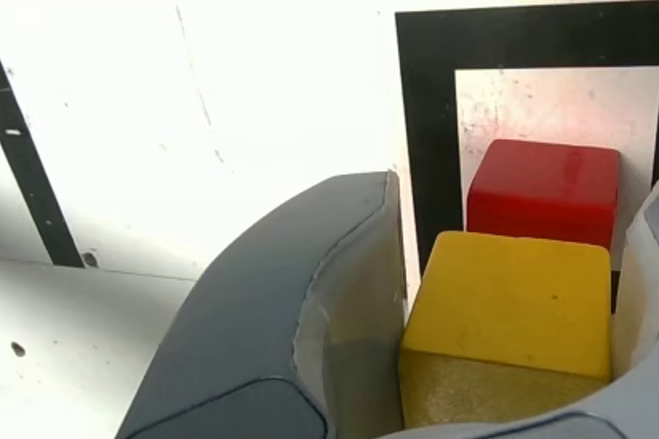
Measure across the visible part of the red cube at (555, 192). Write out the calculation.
Real span ≈ 3.8 cm
Edges: (473, 181), (615, 200)
Apparent span = √((615 − 473)² + (200 − 181)²) = 143 px
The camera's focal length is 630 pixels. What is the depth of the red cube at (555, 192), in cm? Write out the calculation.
Depth = focal length × real span ÷ apparent span = 630 × 3.8 ÷ 143 = 16.7 cm
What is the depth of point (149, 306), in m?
0.299
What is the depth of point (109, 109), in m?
0.248
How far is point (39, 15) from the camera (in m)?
0.236
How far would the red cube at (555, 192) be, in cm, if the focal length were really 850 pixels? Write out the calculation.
Depth = focal length × real span ÷ apparent span = 850 × 3.8 ÷ 143 = 22.6 cm
